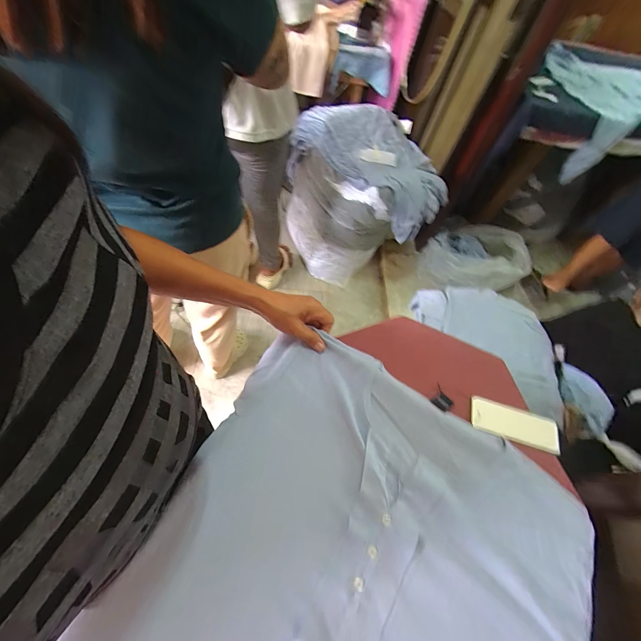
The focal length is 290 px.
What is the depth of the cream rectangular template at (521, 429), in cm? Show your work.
Endpoints: (470, 410), (559, 439)
True size ≈ 13.8 cm
Size in the image = √((559 − 470)² + (439 − 410)²) = 94 px
Distance from the camera = focal length × true size ÷ size in the image = 290 × 13.8 ÷ 94 = 42.6 cm
